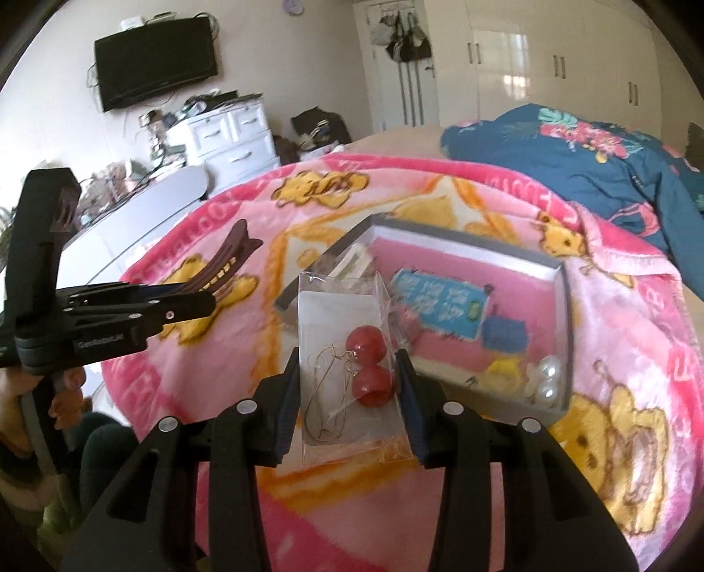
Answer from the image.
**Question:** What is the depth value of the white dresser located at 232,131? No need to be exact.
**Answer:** 1220 mm

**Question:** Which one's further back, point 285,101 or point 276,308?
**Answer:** point 285,101

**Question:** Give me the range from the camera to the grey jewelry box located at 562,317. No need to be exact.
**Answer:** 235 mm

